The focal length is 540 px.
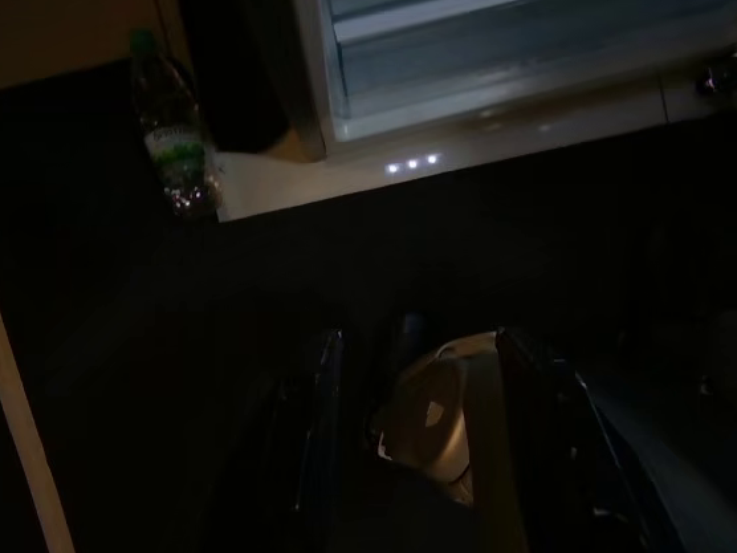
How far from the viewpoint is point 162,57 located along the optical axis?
0.60 m

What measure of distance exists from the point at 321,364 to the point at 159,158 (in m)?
0.55

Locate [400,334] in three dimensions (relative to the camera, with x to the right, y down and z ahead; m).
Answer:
(0.040, 0.071, 0.653)

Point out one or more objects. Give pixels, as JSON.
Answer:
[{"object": "water bottle", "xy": [174, 138]}]

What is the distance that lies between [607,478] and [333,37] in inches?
12.72

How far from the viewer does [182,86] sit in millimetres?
606

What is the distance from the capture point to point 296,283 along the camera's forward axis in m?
0.65

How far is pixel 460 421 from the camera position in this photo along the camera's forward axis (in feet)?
0.98

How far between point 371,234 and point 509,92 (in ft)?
0.73

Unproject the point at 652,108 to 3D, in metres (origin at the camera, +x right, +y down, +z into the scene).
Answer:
(0.356, -0.211, 0.664)

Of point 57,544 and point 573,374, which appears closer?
point 573,374

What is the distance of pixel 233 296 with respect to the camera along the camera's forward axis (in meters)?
0.65

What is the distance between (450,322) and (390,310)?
75 millimetres

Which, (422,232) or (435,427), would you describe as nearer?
(435,427)

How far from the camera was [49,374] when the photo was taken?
24.90 inches

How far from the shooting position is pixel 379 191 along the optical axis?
656 millimetres

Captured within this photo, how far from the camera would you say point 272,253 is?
0.65 m

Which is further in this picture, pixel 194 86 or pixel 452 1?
pixel 194 86
